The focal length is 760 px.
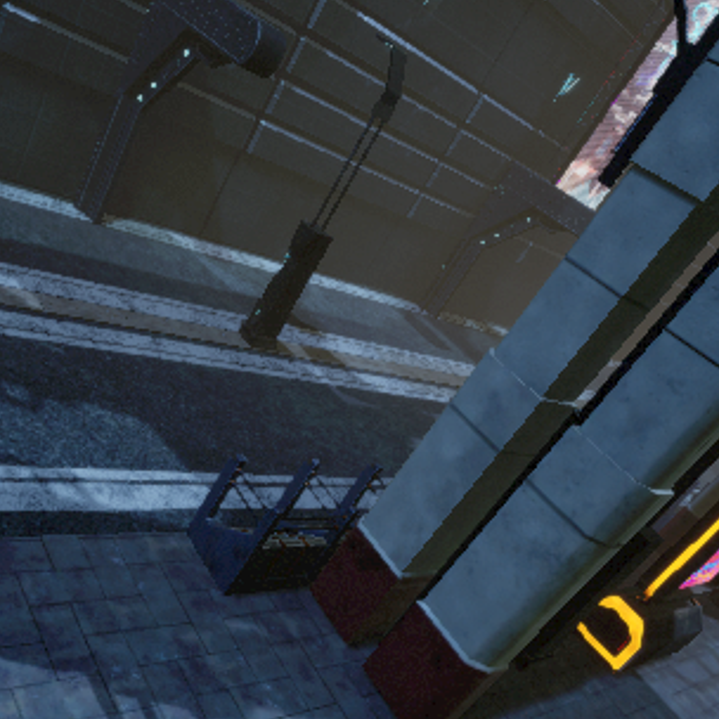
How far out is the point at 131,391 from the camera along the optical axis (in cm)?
1074

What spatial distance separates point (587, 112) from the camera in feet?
80.7

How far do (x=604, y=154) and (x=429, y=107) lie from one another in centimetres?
823

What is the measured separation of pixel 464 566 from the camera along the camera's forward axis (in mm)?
7639

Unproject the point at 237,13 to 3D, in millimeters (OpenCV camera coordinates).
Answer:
(-2072, -5521, 12856)

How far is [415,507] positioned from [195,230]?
12226mm

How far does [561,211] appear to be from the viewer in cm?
2229

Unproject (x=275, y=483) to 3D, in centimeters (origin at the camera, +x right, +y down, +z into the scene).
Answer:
(-126, 184, 1079)

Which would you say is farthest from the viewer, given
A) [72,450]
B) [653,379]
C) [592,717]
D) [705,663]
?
[705,663]

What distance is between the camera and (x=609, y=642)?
11477 mm

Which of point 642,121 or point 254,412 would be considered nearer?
point 642,121

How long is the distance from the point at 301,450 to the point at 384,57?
10.7m

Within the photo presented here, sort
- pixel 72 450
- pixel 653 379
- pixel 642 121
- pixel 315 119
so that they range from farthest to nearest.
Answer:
1. pixel 315 119
2. pixel 72 450
3. pixel 642 121
4. pixel 653 379

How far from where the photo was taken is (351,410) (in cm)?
1466

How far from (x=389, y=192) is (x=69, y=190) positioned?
8759 millimetres

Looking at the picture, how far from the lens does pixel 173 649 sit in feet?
23.0

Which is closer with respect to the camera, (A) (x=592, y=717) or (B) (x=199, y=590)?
(B) (x=199, y=590)

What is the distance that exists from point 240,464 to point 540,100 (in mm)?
18014

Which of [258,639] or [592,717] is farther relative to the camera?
[592,717]

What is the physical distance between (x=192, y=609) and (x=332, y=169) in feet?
46.1

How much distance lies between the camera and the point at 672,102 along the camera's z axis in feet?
23.6

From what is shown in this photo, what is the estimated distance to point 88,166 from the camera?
15.5 meters

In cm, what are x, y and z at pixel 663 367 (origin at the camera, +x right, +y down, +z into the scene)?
(249, 12, 680)
